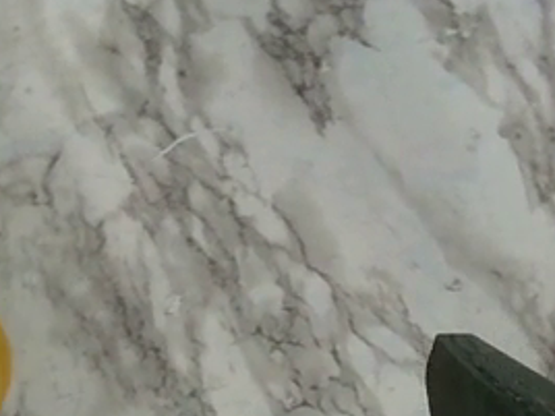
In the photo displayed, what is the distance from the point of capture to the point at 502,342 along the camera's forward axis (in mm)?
424

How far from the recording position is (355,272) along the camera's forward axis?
0.41 meters

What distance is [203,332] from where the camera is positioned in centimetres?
39.1

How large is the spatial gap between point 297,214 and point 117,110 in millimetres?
103

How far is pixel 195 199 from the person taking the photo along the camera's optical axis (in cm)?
40.3

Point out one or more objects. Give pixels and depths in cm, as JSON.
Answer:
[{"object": "grey-veined white marble-look table", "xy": [255, 371], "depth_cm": 39.2}]

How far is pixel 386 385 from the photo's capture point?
405mm

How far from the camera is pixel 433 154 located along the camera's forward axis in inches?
17.23

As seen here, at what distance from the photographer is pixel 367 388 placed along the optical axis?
0.40 meters

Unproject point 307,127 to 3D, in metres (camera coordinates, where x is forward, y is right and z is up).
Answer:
(0.425, 0.015, 0.041)

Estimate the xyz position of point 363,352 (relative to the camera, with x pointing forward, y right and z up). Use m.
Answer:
(0.406, 0.043, -0.072)

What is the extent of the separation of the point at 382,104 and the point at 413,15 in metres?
0.06

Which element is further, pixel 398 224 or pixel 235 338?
pixel 398 224

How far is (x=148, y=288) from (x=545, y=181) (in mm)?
222

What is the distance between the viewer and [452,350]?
0.14m

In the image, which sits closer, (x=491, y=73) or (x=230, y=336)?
(x=230, y=336)

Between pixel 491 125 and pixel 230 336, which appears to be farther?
pixel 491 125

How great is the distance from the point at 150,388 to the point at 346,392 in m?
0.10
